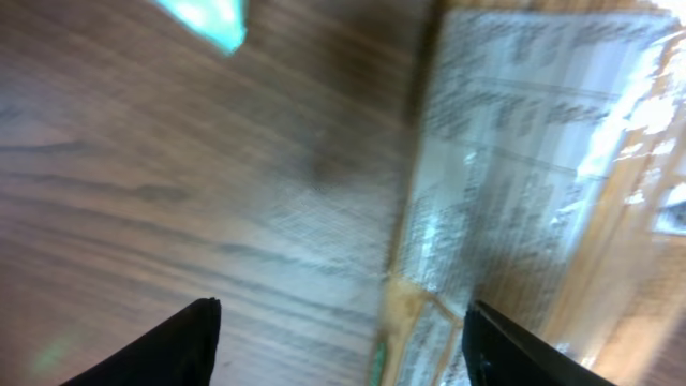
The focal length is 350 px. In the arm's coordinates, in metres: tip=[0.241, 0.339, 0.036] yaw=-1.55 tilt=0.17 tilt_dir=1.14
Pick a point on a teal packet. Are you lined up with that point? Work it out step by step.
Teal packet: at (212, 16)
Going straight down, the gripper lands at: (358, 240)
Gap right in the image ≈ -0.038 m
Gap up in the image ≈ 0.078 m
Image right, in the arm's axes = (cos(yaw), sin(yaw)) = (cos(-1.55), sin(-1.55)) = (0.021, -1.000)
Image up, in the arm's axes = (-sin(yaw), cos(yaw)) = (1.000, 0.021)
Move = gap right × image right + gap up × image up = -0.038 × (0.021, -1.000) + 0.078 × (1.000, 0.021) = (0.077, 0.040) m
New position = tip + move = (0.241, 0.339) + (0.077, 0.040) = (0.318, 0.379) m
Distance to move = √(0.077² + 0.040²) = 0.087 m
Lined up (within 0.02 m)? 0.087 ≥ 0.02, so no
